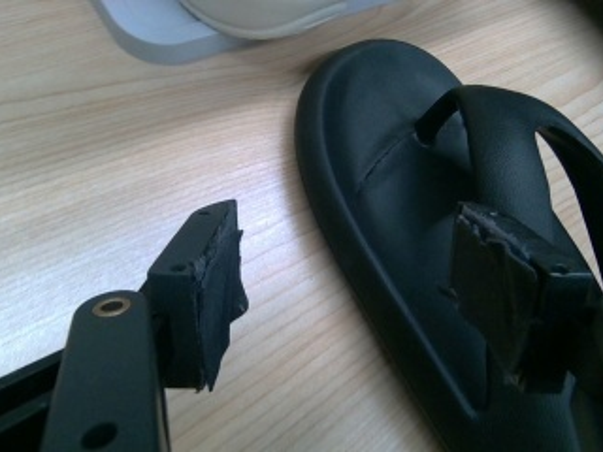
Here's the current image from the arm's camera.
depth of the spot at x=125, y=102
Roughly is fine. Answer: about 17 cm
depth from camera for the spot at x=144, y=338
Roughly is fine. Answer: about 6 cm
So how much further back is the spot at x=247, y=257 than the spot at x=196, y=300, then? Roughly is fine. Answer: about 9 cm
From the camera's point of view, is the spot at x=49, y=104 or the spot at x=436, y=81 farther away? Answer: the spot at x=436, y=81
Is the gap between the camera and the spot at x=311, y=355 smaller than 8.8 cm? (Y/N) Answer: N
Estimate the true distance between the spot at x=196, y=300 and the spot at x=436, y=81. Roughly is fine. Answer: about 18 cm
Checking: how far is the spot at x=125, y=102 from the spot at x=247, y=257? Roughly is fine. Answer: about 8 cm
